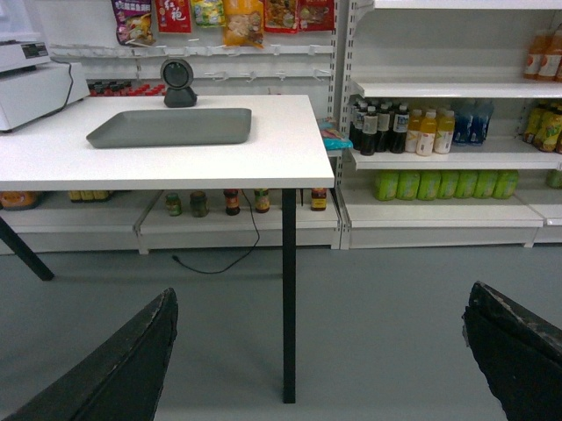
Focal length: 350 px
As seen in the photo, which lies farther from the camera: pixel column 273, row 406 or pixel column 527, row 59? Tell me briefly. Farther: pixel column 527, row 59
Compute the norm of the vector from pixel column 338, row 38 to pixel column 273, row 406. Use centimeters. Tell me briefly. Just about 152 cm.
What distance separates pixel column 338, row 38 from the camera, in centimeters? Answer in a sentence. Its depth is about 162 cm.
